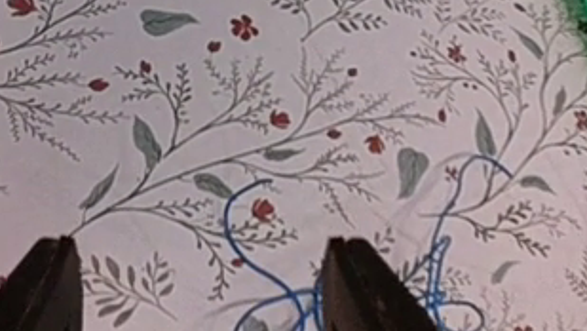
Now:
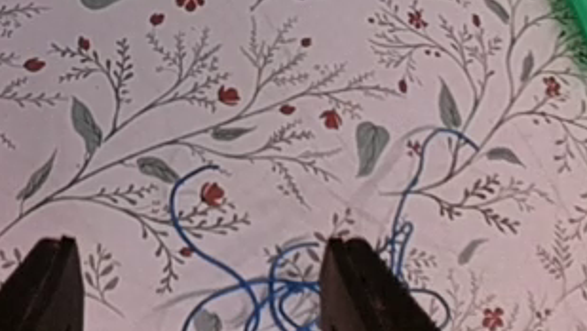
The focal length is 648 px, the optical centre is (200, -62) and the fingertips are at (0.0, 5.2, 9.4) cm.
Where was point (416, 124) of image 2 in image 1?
[454, 151]
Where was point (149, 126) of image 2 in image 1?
[205, 145]
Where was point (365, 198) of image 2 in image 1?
[405, 219]
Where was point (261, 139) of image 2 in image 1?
[309, 161]
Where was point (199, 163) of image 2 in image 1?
[252, 181]
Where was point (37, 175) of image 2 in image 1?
[99, 187]
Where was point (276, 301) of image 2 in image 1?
[320, 311]
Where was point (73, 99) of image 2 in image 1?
[134, 118]
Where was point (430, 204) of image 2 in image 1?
[465, 226]
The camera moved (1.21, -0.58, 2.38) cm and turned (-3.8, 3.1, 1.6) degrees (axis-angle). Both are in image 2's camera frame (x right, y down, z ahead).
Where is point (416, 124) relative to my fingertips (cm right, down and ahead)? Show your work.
Same point in image 1: (454, 151)
Lens distortion: too large to triangulate
Estimated depth ≈ 33.1 cm
Right of the camera ≈ 11.8 cm
Down from the camera ≈ 10.1 cm
From the fingertips = (right, down, depth) - fingertips = (11.8, 10.1, 33.1) - (0.0, 5.2, 9.4) = (11.8, 4.9, 23.7) cm
If I closed now, would that point be between the fingertips? no
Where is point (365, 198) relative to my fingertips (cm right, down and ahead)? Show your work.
Same point in image 1: (405, 219)
Lens distortion: too large to triangulate
Estimated depth ≈ 29.6 cm
Right of the camera ≈ 8.2 cm
Down from the camera ≈ 12.8 cm
From the fingertips = (right, down, depth) - fingertips = (8.2, 12.8, 29.6) - (0.0, 5.2, 9.4) = (8.2, 7.6, 20.2) cm
If I closed now, would that point be between the fingertips? no
